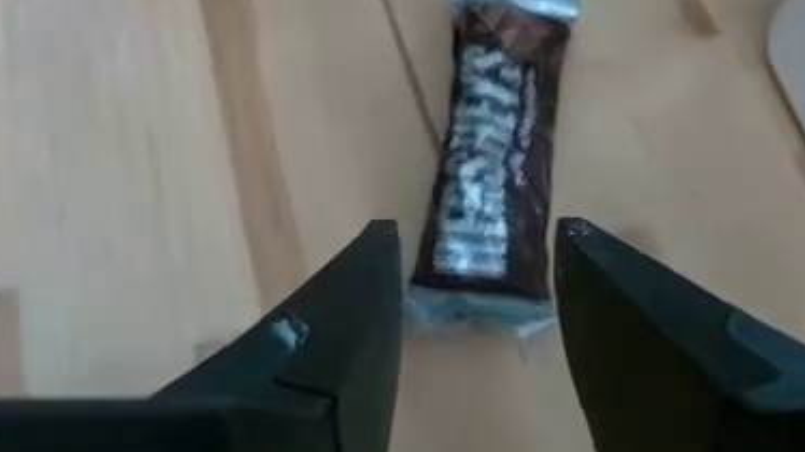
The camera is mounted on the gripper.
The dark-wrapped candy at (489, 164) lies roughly 3.7 cm from the fingertips.
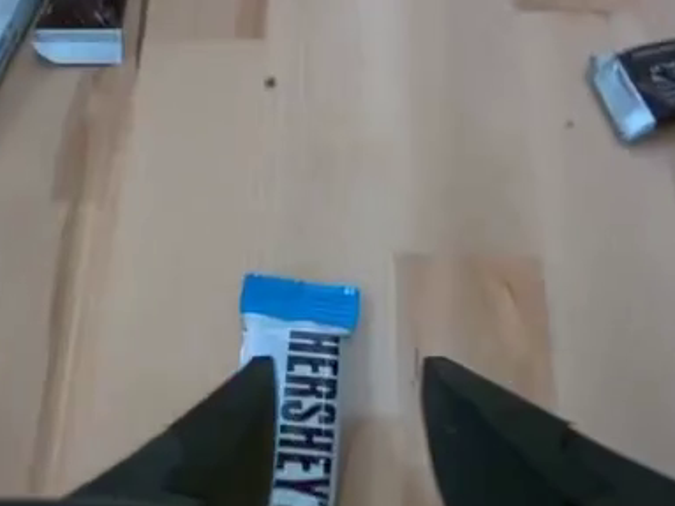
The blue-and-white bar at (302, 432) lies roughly 4.4 cm from the fingertips.
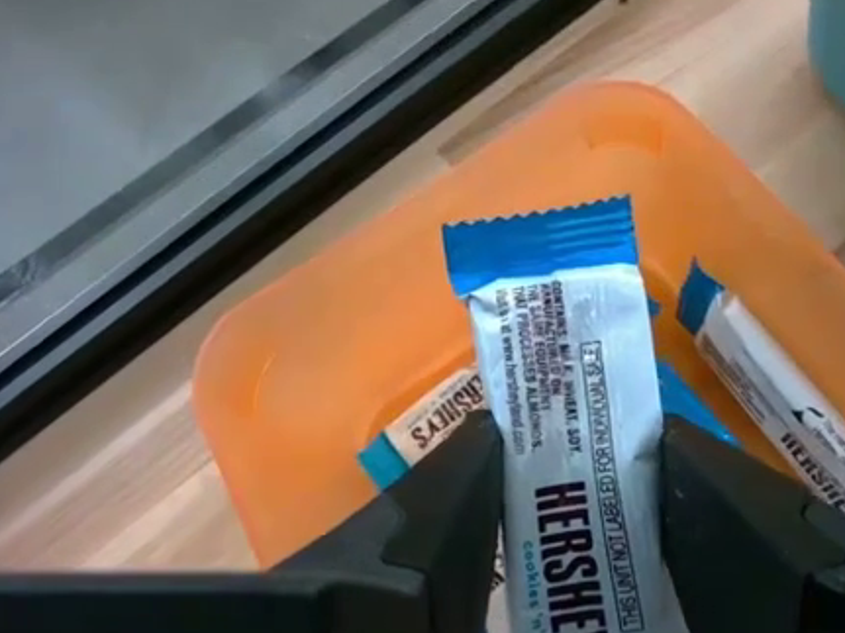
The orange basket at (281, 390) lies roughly 8.9 cm from the fingertips.
